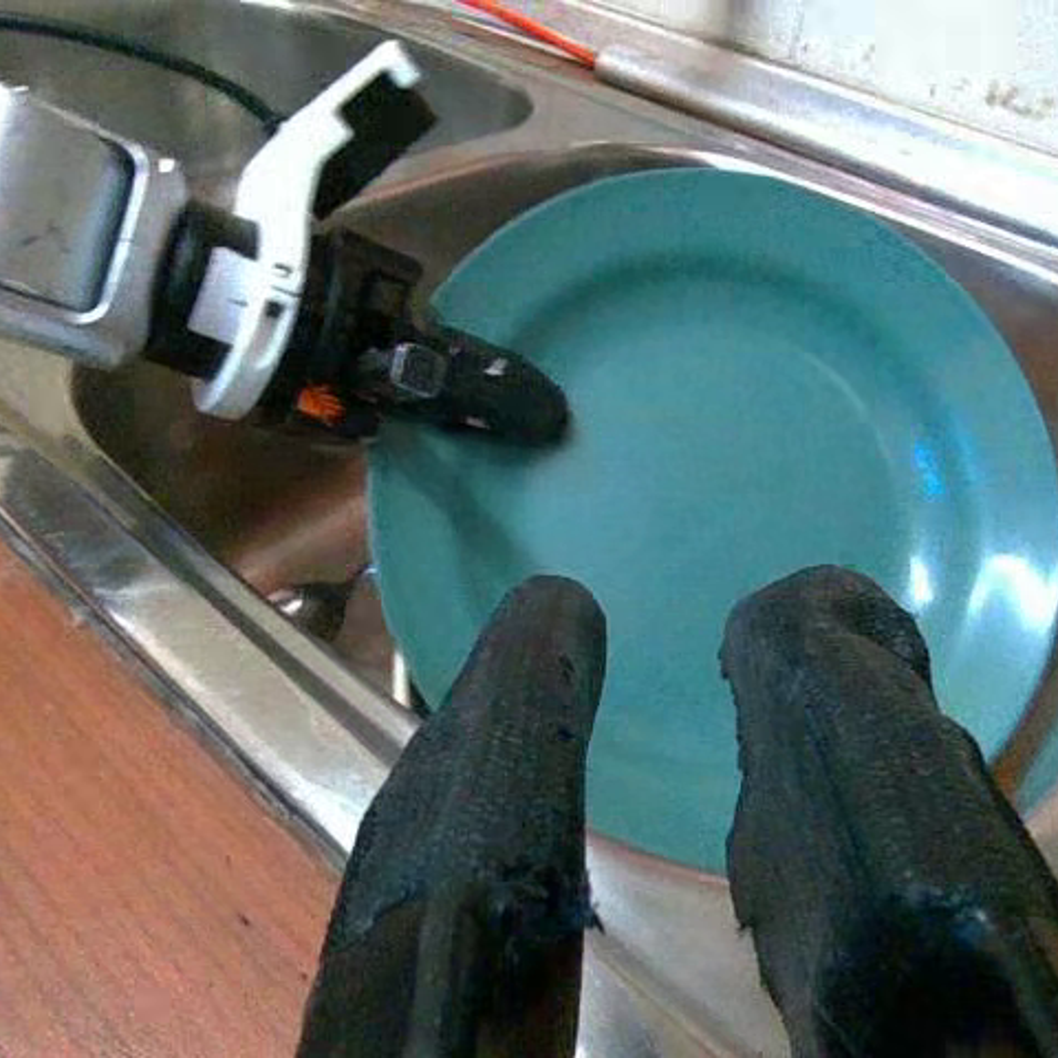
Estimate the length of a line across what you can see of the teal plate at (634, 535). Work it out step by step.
Physical size ≈ 22.4 cm
Edge pixels: (395, 637), (1020, 371)
Apparent size = √((1020 − 395)² + (637 − 371)²) = 679 px
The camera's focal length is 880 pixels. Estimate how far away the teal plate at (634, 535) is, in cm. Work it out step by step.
Distance = focal length × physical size / apparent size = 880 × 22.4 / 679 = 29.0 cm
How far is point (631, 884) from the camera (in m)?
0.169
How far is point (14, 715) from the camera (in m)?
0.192
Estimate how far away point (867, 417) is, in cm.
31.2
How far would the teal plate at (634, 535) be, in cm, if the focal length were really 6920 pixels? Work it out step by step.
Distance = focal length × physical size / apparent size = 6920 × 22.4 / 679 = 228.3 cm
